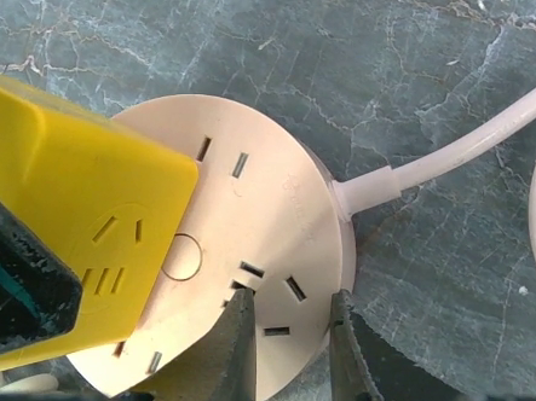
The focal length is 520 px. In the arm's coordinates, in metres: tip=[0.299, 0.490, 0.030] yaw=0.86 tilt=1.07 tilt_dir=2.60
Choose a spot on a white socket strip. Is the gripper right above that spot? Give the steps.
White socket strip: at (264, 239)
Going straight down, the gripper lands at: (296, 299)
Gap right in the picture ≈ -0.009 m
Gap up in the picture ≈ 0.018 m
Picture right, in the arm's axes = (cos(yaw), sin(yaw)) = (cos(0.86), sin(0.86)) = (0.652, 0.758)
Picture up, in the arm's axes = (-sin(yaw), cos(yaw)) = (-0.758, 0.652)
Move = gap right × picture right + gap up × picture up = -0.009 × (0.652, 0.758) + 0.018 × (-0.758, 0.652) = (-0.020, 0.005) m
Goal = tip + move = (0.299, 0.490) + (-0.020, 0.005) = (0.279, 0.495) m
Length of the move = √((-0.020)² + 0.005²) = 0.021 m
Lined up (within 0.02 m)? 0.021 ≥ 0.02, so no
